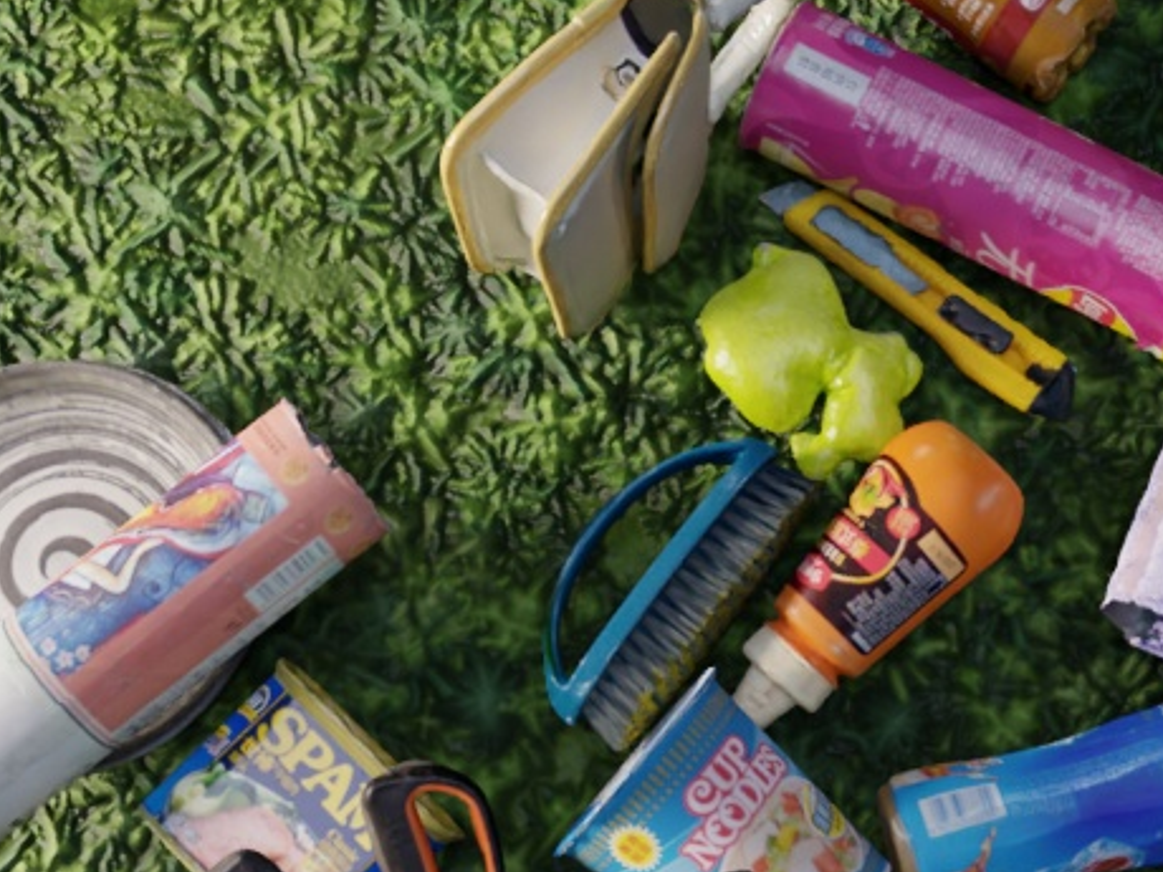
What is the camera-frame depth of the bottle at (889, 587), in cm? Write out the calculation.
Edge pixels: (740, 705), (990, 455)
Physical span across the line of sight: about 14.7 cm
Span in the image = sqrt((990 - 740)^2 + (705 - 455)^2) = 354 px
Focal length: about 2320 px
Depth = focal length * physical span / span in the image = 2320 * 14.7 / 354 = 96.3 cm
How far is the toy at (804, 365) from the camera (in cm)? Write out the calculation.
Edge pixels: (723, 287), (887, 443)
Physical span across the line of sight: about 9.7 cm
Span in the image = sqrt((887 - 723)^2 + (443 - 287)^2) = 226 px
Depth = focal length * physical span / span in the image = 2320 * 9.7 / 226 = 99.6 cm
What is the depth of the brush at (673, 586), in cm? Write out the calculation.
Edge pixels: (759, 439), (560, 718)
Physical span across the line of sight: about 14.3 cm
Span in the image = sqrt((759 - 560)^2 + (718 - 439)^2) = 343 px
Depth = focal length * physical span / span in the image = 2320 * 14.3 / 343 = 96.7 cm
